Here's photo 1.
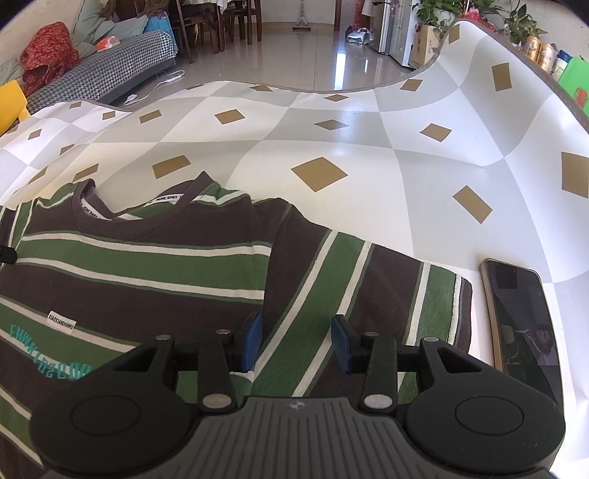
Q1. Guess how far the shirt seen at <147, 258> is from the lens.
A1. Roughly 200 millimetres.

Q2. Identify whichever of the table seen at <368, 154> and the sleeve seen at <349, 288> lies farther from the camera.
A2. The table.

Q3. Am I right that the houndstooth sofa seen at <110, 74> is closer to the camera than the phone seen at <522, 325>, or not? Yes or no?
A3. No.

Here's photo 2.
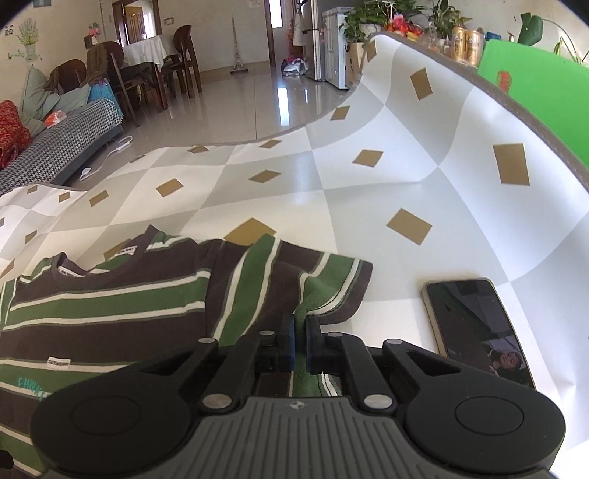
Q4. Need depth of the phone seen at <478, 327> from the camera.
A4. Roughly 179 millimetres.

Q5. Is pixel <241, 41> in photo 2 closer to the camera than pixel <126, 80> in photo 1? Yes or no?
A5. No.

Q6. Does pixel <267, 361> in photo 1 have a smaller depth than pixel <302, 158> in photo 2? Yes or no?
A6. Yes.

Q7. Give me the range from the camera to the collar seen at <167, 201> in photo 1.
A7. Roughly 235 millimetres.

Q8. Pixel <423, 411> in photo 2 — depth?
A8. Roughly 49 millimetres.

